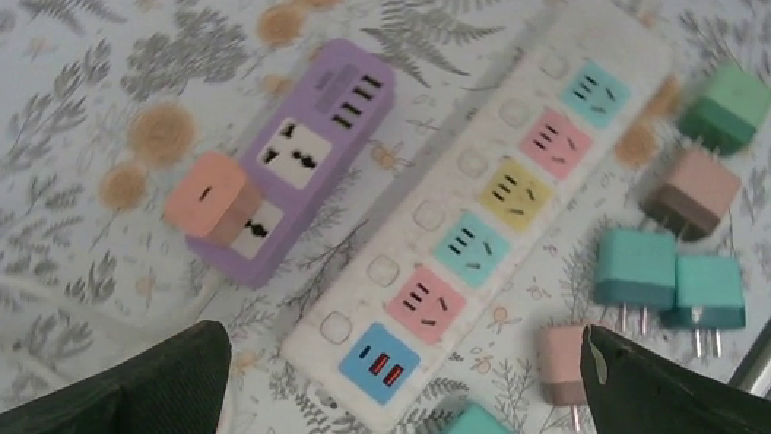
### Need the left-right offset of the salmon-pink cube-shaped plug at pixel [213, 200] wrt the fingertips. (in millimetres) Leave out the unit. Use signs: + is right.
-95

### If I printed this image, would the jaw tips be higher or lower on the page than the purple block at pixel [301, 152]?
lower

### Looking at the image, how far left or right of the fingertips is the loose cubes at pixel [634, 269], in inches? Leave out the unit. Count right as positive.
+5

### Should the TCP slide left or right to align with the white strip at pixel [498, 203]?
right

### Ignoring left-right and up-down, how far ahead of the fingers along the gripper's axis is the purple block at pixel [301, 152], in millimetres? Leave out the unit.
184

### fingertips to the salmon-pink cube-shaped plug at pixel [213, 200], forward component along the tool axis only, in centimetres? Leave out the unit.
13

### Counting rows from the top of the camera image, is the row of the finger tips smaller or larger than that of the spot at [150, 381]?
smaller

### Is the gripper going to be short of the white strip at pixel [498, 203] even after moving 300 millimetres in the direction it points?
nope

